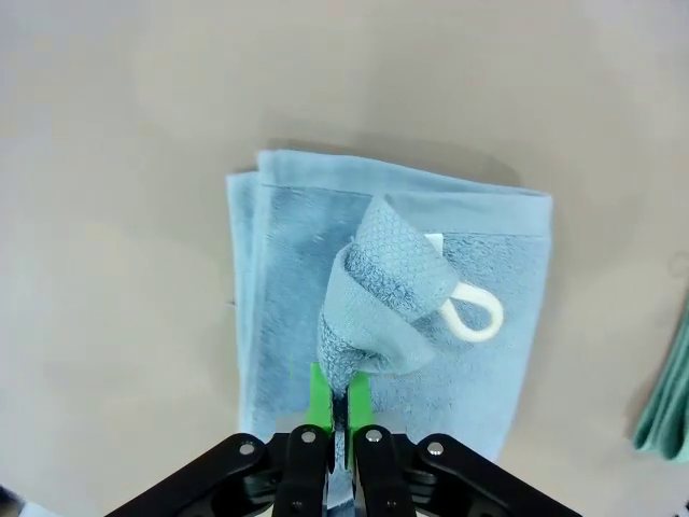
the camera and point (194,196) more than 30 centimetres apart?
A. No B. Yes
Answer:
A. No
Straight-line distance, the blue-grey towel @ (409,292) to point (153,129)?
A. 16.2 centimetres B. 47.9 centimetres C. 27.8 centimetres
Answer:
A. 16.2 centimetres
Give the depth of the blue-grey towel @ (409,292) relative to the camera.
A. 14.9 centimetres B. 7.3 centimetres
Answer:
A. 14.9 centimetres
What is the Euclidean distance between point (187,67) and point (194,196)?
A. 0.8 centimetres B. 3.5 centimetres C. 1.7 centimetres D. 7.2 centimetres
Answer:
D. 7.2 centimetres
